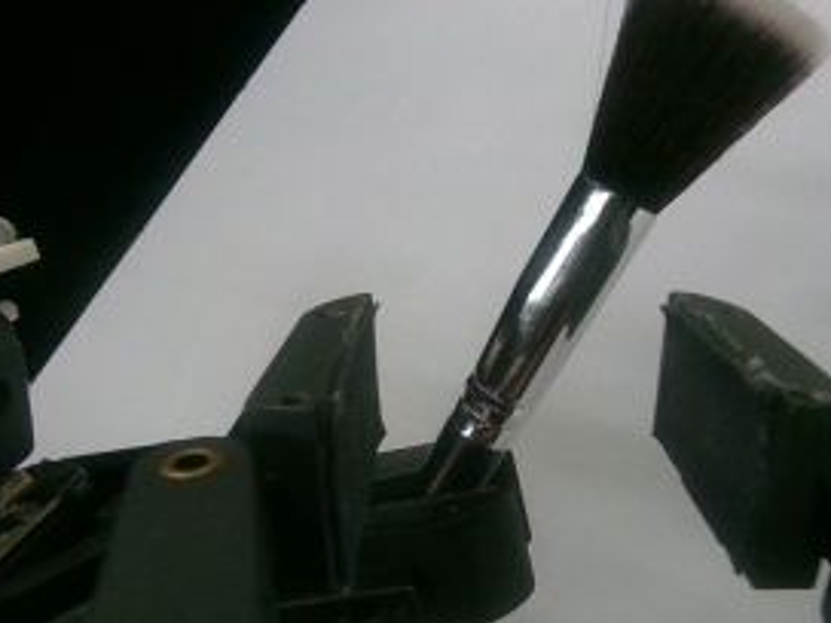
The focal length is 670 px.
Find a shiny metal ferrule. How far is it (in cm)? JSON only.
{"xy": [597, 230], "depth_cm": 9.7}
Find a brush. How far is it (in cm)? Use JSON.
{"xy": [713, 56], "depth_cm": 8.0}
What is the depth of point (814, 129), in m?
0.23
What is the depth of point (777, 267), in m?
0.21
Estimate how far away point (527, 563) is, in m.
0.12
